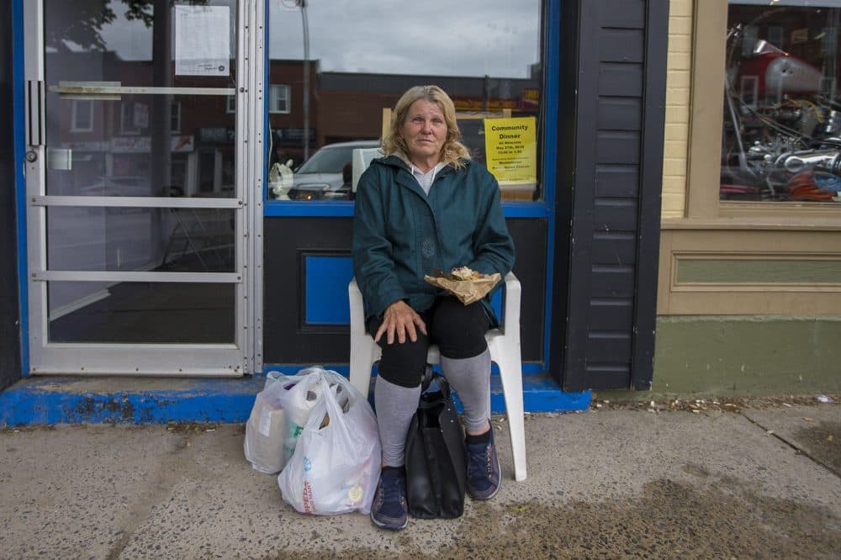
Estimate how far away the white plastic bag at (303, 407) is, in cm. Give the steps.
Endpoints: (346, 379), (284, 462)
Physical span ≈ 40.4 cm
Apparent span = √((346 - 284)² + (462 - 379)²) = 104 px
Focal length ≈ 720 px
Depth = focal length · physical span / apparent span = 720 · 40.4 / 104 = 279.7 cm
